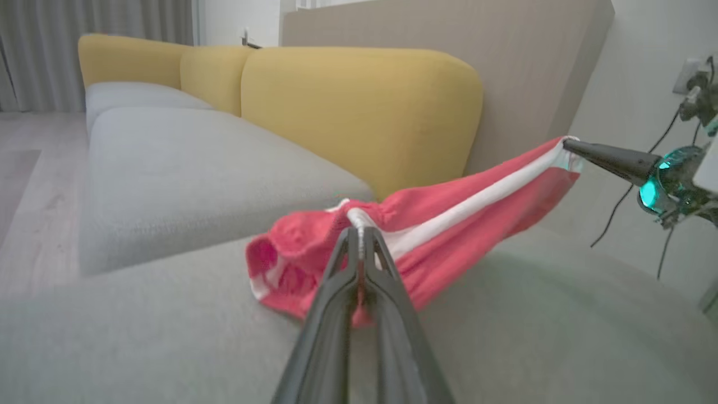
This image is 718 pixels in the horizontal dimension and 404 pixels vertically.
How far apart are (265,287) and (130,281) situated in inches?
4.96

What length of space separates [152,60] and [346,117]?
2132mm

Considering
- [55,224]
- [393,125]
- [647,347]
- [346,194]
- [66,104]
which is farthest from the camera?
[66,104]

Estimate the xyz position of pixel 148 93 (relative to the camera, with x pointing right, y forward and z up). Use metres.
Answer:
(-1.207, 1.528, 0.693)

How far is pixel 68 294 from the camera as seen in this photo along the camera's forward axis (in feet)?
0.697

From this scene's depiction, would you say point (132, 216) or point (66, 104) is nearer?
point (132, 216)

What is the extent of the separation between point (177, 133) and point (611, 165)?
3.025 feet

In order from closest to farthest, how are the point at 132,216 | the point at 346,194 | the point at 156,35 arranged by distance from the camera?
the point at 132,216
the point at 346,194
the point at 156,35

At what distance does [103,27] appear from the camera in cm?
231.8

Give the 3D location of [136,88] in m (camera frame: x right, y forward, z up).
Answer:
(-1.373, 1.629, 0.770)

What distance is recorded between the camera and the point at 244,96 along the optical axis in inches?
53.10

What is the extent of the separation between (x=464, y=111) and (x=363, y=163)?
1.004 feet

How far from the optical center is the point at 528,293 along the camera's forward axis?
29.6 cm

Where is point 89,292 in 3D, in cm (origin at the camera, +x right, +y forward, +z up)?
(-22.5, 21.8, -6.6)

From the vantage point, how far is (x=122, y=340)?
178 millimetres

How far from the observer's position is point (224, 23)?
2.133m

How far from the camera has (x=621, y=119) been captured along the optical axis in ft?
2.618

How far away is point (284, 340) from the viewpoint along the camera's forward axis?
19.4 cm

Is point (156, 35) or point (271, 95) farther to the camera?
point (156, 35)

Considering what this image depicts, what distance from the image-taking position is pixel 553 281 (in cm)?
33.3

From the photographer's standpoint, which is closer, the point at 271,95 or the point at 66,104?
the point at 271,95

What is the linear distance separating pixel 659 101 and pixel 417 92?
717 mm

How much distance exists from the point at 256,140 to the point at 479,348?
814mm
